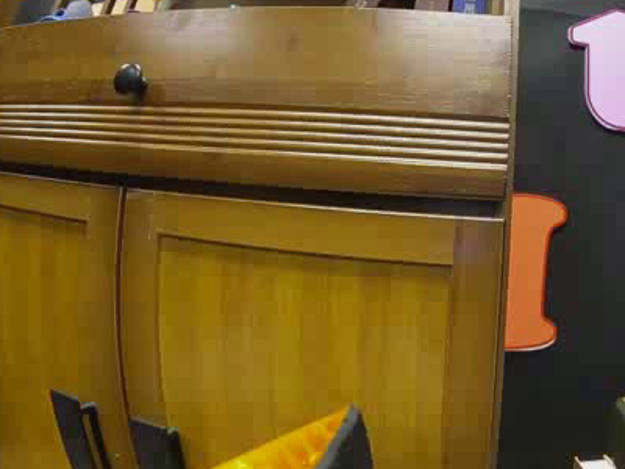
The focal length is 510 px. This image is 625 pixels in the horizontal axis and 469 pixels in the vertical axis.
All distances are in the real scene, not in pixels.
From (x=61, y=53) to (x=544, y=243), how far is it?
2.609 ft

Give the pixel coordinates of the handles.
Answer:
(92, 452)

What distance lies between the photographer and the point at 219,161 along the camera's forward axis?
1.170 feet

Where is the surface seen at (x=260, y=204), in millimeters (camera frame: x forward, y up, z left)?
(354, 23, 38)

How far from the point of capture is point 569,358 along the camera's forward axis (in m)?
0.801

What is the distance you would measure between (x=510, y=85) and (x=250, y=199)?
0.208 meters

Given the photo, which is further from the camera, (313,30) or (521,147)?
(521,147)

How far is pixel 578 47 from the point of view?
2.672 feet

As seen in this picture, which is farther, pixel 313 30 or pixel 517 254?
pixel 517 254

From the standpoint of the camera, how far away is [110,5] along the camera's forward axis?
2.309ft

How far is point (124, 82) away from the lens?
1.212 ft

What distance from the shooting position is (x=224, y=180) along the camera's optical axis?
357 mm

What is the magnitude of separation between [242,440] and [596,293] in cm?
70.7

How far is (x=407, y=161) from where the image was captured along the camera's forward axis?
322 mm

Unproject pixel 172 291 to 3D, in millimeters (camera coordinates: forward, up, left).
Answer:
(380, -51, 111)

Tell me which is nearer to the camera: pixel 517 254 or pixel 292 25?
pixel 292 25

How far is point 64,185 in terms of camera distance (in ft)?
1.345

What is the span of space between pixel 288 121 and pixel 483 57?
0.492 ft
